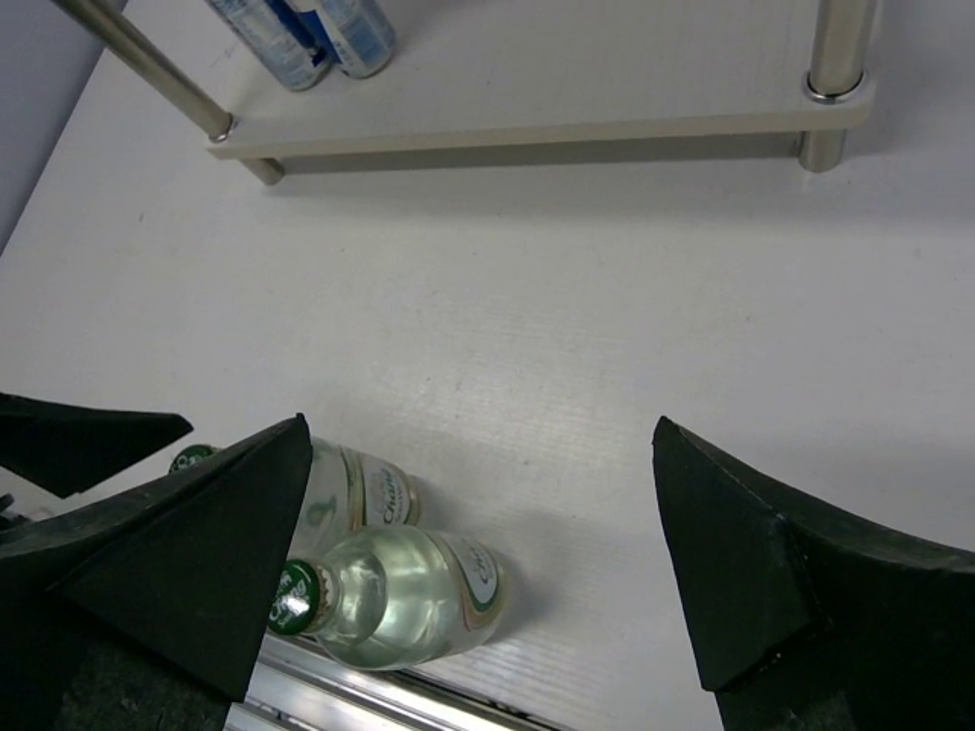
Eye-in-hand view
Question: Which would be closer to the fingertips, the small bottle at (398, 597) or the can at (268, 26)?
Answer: the small bottle

